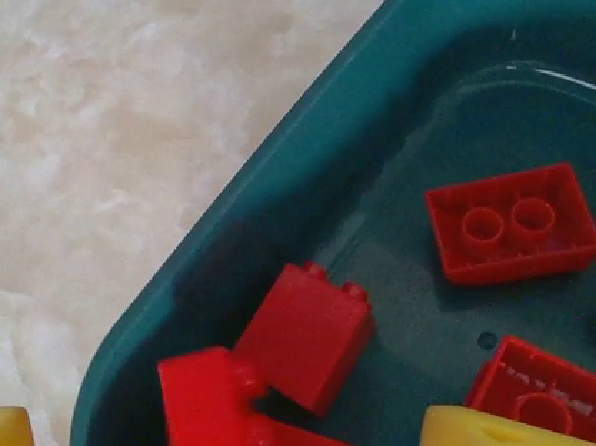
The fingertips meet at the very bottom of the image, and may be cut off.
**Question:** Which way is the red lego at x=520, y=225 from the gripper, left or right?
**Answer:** right

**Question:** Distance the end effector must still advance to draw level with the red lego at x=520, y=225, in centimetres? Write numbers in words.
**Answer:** ten centimetres

